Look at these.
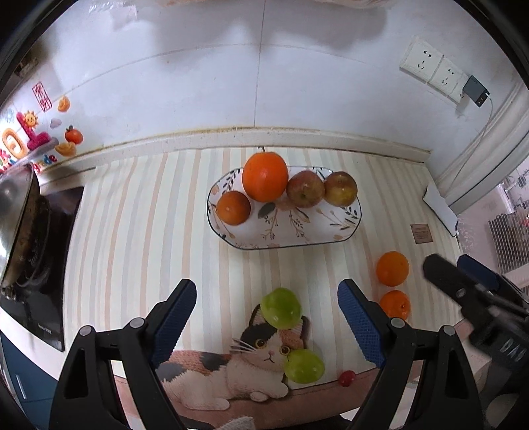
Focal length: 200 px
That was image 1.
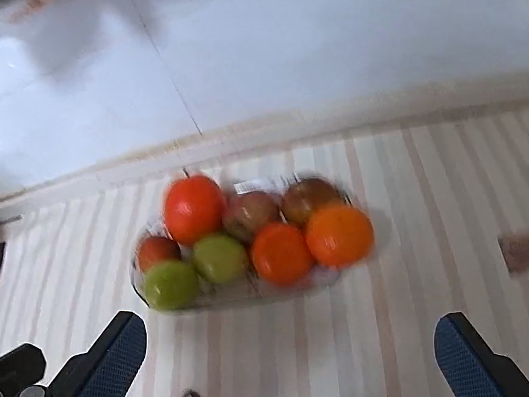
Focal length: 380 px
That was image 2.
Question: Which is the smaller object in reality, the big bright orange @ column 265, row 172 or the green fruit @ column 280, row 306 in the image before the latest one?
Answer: The green fruit.

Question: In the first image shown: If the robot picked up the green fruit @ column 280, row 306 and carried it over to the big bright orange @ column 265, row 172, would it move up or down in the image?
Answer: Up.

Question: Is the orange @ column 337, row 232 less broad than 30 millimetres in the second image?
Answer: No.

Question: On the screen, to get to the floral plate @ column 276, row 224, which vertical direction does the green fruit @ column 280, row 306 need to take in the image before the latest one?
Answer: Up.

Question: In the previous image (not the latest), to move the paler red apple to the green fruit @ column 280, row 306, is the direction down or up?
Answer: Down.

